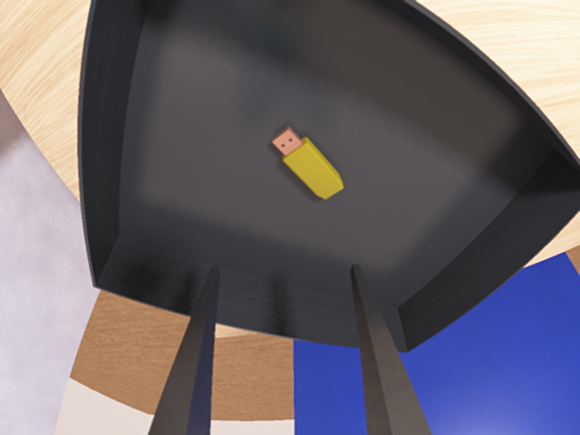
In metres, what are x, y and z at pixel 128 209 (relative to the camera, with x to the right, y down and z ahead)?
(-0.120, -0.006, 0.202)

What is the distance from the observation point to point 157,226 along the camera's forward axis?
0.21 meters

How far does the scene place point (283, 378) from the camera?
2335 mm

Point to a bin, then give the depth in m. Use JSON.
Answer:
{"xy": [365, 109], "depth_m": 0.155}

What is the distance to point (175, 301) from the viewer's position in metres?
0.20

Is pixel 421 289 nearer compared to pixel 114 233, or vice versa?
pixel 114 233

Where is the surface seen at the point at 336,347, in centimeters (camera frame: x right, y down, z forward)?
(10.3, 28.8, 61.9)

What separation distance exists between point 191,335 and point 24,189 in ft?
1.74

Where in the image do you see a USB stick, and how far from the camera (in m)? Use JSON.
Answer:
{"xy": [308, 163], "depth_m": 0.168}

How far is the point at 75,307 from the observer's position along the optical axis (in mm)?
447

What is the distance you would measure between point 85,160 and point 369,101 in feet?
0.49

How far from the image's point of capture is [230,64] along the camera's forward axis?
0.451 ft

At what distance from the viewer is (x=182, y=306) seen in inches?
8.06

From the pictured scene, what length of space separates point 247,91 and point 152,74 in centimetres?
5.4

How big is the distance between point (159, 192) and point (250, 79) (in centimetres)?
10.0

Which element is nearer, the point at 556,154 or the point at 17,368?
the point at 556,154

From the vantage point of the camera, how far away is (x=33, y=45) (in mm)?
115

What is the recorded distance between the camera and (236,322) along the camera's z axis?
21.5 cm

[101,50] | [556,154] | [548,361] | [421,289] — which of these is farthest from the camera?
[548,361]
